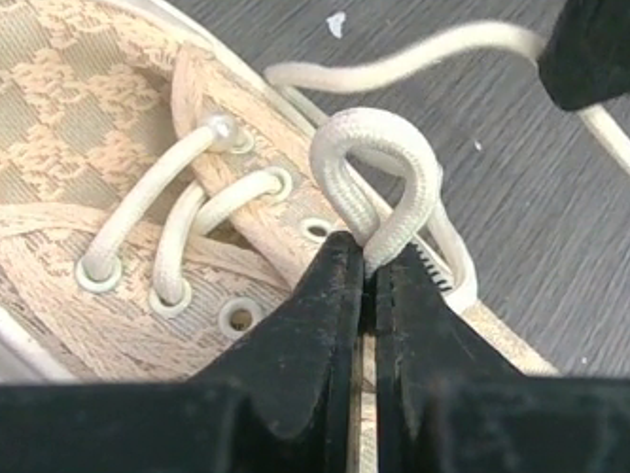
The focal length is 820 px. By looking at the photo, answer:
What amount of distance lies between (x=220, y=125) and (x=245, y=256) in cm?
3.1

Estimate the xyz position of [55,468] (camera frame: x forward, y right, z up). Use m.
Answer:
(0.034, -0.010, -0.009)

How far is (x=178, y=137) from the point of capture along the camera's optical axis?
0.616 feet

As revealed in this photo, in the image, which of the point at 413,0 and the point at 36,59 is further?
the point at 413,0

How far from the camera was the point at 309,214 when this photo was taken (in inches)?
7.30

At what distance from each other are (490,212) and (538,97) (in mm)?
54

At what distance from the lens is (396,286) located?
4.62 inches

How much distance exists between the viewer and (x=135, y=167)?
198 millimetres

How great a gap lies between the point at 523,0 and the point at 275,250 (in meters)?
0.18

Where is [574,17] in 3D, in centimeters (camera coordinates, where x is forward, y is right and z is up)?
(15.4, 5.1, 4.3)

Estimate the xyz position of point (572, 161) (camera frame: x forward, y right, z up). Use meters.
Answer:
(0.285, 0.092, 0.027)

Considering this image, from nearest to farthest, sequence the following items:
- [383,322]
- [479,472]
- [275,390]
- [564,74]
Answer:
[479,472]
[275,390]
[383,322]
[564,74]

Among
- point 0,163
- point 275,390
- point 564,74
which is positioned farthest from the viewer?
point 0,163

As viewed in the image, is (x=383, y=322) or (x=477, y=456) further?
(x=383, y=322)

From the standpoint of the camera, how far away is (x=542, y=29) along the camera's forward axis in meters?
0.30

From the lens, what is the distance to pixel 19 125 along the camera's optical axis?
186 mm

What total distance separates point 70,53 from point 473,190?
0.14 metres

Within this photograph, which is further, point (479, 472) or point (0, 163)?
point (0, 163)

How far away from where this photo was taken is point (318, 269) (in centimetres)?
12.7

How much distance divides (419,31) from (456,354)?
0.688 ft

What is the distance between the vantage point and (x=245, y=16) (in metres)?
0.26

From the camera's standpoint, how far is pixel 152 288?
172 millimetres

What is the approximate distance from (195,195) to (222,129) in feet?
0.05
